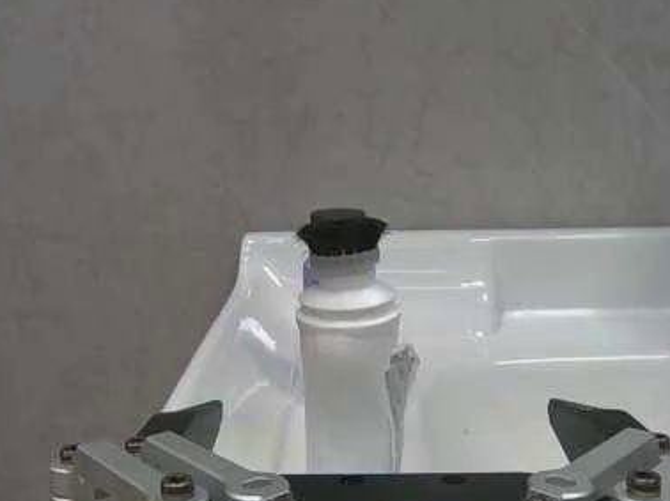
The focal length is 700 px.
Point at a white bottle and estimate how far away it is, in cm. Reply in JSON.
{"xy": [350, 310], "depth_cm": 24.7}
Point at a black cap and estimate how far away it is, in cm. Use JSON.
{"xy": [334, 231], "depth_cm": 24.9}
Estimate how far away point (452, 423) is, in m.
0.477
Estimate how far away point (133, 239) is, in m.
0.617
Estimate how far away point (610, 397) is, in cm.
51.3
